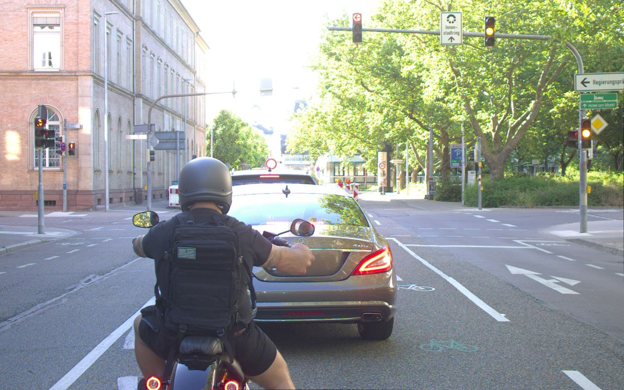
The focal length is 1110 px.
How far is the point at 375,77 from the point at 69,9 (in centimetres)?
3209

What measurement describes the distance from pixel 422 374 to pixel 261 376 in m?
3.59

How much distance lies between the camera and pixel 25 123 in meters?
48.4

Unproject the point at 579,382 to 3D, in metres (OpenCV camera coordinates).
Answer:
(2.03, 1.43, 8.40)

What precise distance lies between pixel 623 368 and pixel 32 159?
138 feet

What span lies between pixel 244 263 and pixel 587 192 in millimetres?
48779

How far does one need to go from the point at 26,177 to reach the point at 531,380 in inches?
1667

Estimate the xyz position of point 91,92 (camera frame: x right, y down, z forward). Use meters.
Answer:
(-9.46, -4.26, 48.29)

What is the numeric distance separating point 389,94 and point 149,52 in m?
17.9

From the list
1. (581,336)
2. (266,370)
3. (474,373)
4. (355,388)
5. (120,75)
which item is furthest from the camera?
(120,75)

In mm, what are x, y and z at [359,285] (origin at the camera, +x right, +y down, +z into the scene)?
(412, 773, 9150)

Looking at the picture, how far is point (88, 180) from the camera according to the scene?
1902 inches

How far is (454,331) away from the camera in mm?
11067

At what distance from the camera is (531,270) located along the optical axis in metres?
18.5

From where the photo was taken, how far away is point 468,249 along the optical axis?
23738 mm

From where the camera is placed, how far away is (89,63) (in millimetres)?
48275

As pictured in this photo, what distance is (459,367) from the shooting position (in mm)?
8982

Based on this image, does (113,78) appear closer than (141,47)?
Yes

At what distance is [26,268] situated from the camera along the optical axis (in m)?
19.0

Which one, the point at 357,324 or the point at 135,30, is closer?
the point at 357,324

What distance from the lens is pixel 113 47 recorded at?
51529mm

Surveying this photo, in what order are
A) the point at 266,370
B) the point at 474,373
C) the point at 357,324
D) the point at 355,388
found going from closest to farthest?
the point at 266,370 → the point at 355,388 → the point at 474,373 → the point at 357,324

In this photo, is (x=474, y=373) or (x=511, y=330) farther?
(x=511, y=330)
